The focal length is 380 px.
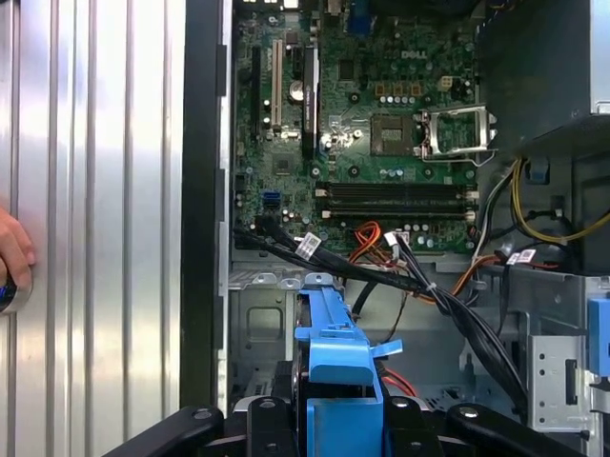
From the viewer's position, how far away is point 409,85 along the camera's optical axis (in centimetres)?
38.3

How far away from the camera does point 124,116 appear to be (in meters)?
0.40

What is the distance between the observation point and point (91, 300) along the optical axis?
393mm

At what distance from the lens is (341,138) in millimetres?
381

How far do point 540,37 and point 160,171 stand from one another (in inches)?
14.29

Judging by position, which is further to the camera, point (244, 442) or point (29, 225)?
point (29, 225)

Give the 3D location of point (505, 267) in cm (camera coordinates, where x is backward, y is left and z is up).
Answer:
(-31.4, -16.9, -2.9)

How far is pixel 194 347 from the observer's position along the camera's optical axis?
0.720 ft

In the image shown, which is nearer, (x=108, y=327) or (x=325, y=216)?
(x=325, y=216)

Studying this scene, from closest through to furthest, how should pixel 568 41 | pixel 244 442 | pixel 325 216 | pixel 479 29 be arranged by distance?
pixel 244 442 < pixel 568 41 < pixel 325 216 < pixel 479 29

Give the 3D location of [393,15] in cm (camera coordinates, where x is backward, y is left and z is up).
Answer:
(-35.0, -8.4, 20.3)

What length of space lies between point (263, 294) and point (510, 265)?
23.0 centimetres

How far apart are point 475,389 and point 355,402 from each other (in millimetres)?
344

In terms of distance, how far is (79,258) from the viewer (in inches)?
15.47

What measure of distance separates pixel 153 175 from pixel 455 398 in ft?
1.26

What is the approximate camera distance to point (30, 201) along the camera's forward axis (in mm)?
392

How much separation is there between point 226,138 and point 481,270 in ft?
0.89

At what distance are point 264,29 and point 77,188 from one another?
0.26m

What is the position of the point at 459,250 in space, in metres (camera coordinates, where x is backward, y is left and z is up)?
(-0.384, -0.160, -0.018)

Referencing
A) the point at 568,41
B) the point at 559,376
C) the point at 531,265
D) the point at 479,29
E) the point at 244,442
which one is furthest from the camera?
the point at 479,29

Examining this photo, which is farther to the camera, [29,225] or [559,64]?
[29,225]

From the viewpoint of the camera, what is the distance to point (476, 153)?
365 millimetres

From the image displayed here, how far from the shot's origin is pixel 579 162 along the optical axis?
1.273 ft
